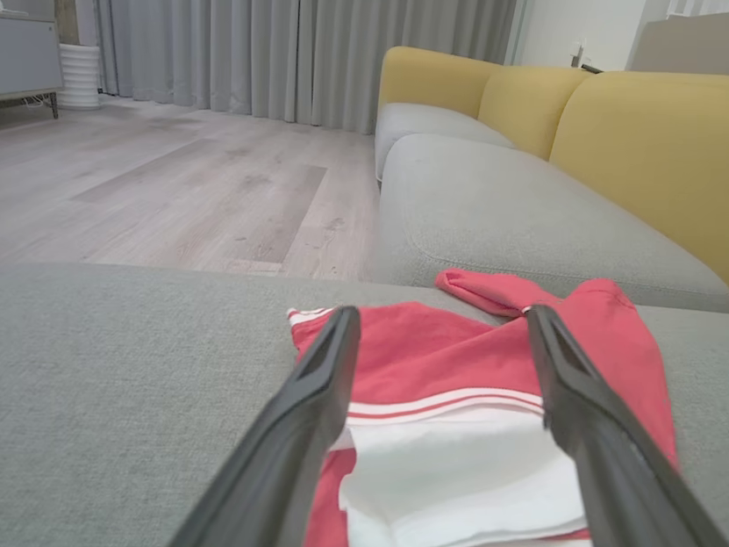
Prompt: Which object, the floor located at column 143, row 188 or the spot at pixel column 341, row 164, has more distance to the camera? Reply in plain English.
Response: Seen from the camera, of the floor located at column 143, row 188 and the spot at pixel column 341, row 164 the further one is the spot at pixel column 341, row 164.

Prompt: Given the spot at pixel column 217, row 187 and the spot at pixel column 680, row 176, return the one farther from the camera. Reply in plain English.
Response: Comparing the spot at pixel column 680, row 176 and the spot at pixel column 217, row 187, the more distant object is the spot at pixel column 217, row 187.

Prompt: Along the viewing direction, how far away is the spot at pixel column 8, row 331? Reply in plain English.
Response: The depth of the spot at pixel column 8, row 331 is 1.0 feet.

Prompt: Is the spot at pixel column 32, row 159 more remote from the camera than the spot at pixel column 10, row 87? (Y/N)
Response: N

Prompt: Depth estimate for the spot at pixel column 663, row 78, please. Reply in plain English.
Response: The spot at pixel column 663, row 78 lies at roughly 3.3 feet from the camera.

